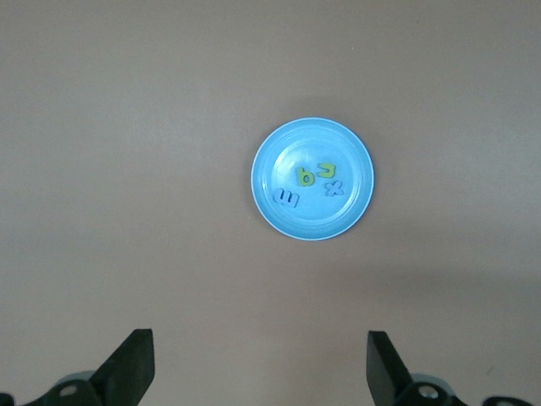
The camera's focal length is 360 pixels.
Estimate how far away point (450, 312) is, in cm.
62.3
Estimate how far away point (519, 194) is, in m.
0.595
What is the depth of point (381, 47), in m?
0.584
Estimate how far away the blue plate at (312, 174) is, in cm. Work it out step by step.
True size: about 20.0 cm
Edges: (312, 117), (312, 240)
Size in pixels = 240 - 117 = 123 px
Depth = focal length * true size / size in pixels = 360 * 20.0 / 123 = 58.5 cm
